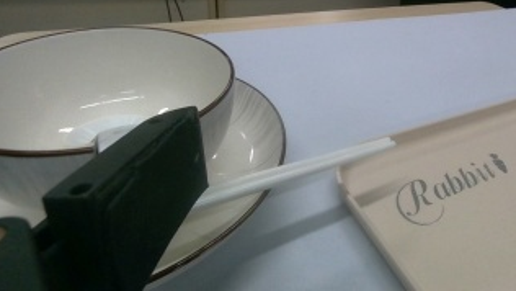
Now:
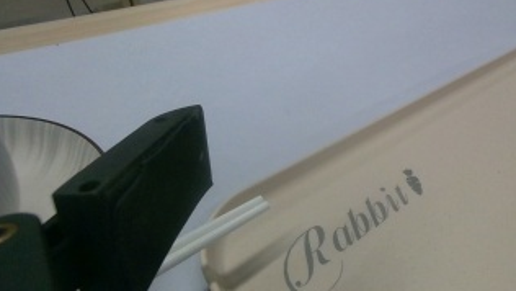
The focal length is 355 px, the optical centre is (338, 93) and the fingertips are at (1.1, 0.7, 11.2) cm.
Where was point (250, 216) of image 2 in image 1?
[380, 150]
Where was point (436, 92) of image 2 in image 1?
out of view
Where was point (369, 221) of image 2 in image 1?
[463, 183]
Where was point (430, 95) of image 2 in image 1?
[512, 102]
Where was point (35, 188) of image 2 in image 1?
[232, 126]
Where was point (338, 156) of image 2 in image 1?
[434, 135]
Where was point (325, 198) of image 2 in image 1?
[425, 162]
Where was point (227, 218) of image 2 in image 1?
[366, 145]
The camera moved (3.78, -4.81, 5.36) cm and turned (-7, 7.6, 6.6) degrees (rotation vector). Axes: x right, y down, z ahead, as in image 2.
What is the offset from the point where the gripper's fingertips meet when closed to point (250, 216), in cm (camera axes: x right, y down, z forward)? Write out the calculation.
Match in image 1: (380, 150)
Lens distortion: small
Corrected for the turn = (380, 150) rotated by (7, -7.6, -6.6) degrees = (336, 104)
Disparity in y = 104 - 216 = -112 px
Pixels from centre = 104 - 93 = 11 px
Depth = (focal length * move down - pixels from centre * move ahead) / disparity = (355 * (-4.81) - 11 * 5.36) / (-112) = (-1707.55 - 58.96) / (-112) = -1766.51 / (-112) = 15.8 cm
Right of the camera = (x - centre x) * depth / focal length = (250 - 338) * 15.8 / 355 = -3.9 cm
Down from the camera = (y - centre y) * depth / focal length = (216 - 93) * 15.8 / 355 = 5.5 cm
From the fingertips = (right, down, depth) - fingertips = (-3.9, 5.5, 15.8) - (1.1, 0.7, 11.2) = (-5.0, 4.8, 4.6) cm
Between the fingers? no
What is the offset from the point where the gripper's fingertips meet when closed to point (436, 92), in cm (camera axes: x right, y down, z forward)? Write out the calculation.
Match in image 1: out of view, so can't triangulate
Depth by eye ~ 28.2 cm
Right of the camera = (x - centre x) * depth / focal length = (436 - 338) * 28.2 / 355 = 7.8 cm
Down from the camera = (y - centre y) * depth / focal length = (92 - 93) * 28.2 / 355 = -0.1 cm
From the fingertips = (right, down, depth) - fingertips = (7.8, -0.1, 28.2) - (1.1, 0.7, 11.2) = (6.7, -0.8, 17.0) cm
Between the fingers? no
